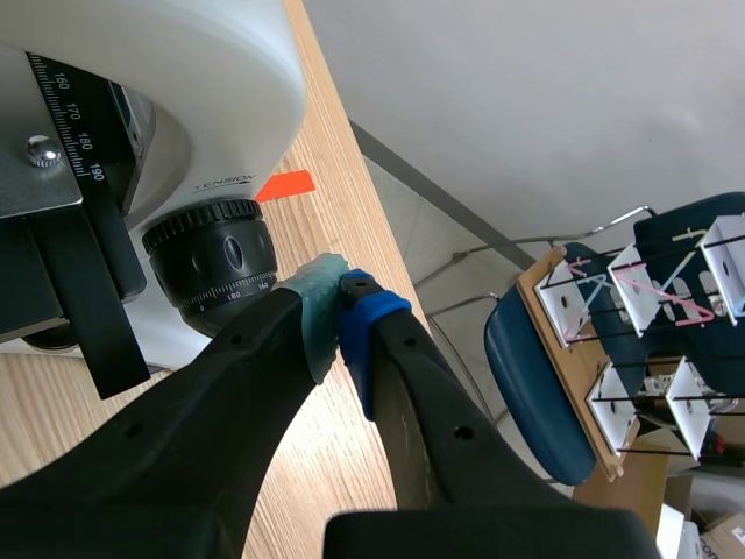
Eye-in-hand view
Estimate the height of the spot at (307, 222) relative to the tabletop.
About 0.0 cm
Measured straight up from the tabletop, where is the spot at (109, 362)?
About 19.0 cm
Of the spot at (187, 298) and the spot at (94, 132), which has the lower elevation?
The spot at (187, 298)
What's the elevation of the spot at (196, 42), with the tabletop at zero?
About 25.2 cm
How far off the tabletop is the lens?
About 34.5 cm
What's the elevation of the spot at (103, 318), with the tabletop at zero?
About 19.0 cm
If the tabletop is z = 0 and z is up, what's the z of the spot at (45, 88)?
About 19.0 cm
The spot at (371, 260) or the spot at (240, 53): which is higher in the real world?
The spot at (240, 53)
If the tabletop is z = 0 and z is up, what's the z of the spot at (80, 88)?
About 18.9 cm
